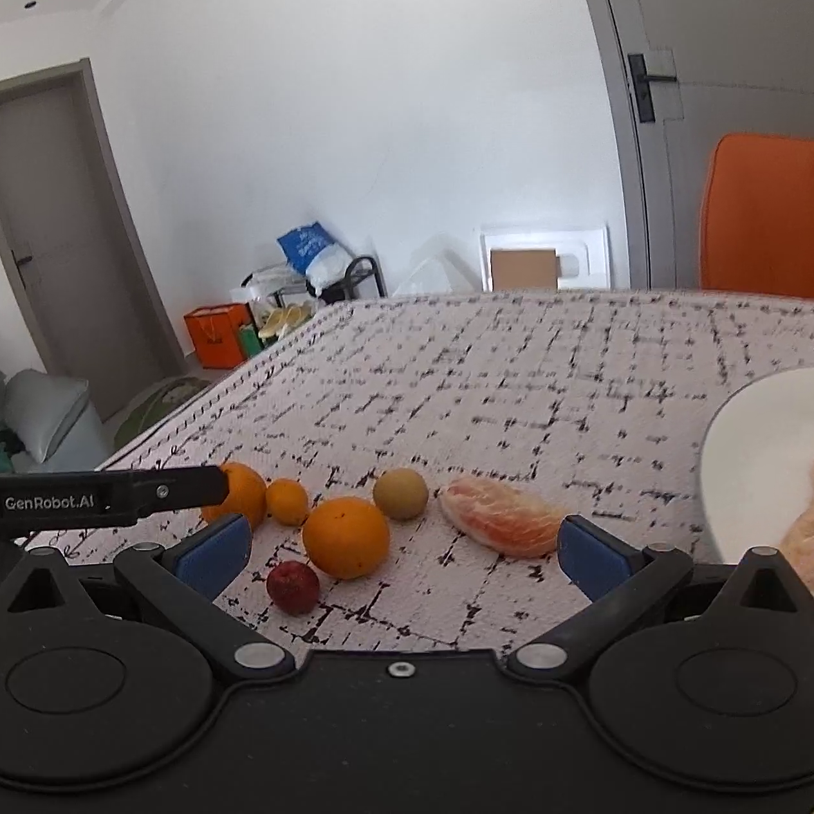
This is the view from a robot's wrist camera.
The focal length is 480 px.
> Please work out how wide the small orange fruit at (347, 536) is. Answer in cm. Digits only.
3.8
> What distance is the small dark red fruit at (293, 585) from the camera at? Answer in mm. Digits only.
193
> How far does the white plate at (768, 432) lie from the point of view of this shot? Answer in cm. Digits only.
18.4
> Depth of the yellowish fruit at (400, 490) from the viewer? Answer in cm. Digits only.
23.0
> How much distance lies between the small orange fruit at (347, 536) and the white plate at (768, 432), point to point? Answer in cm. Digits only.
20.7
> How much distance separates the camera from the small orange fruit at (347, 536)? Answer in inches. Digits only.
7.8
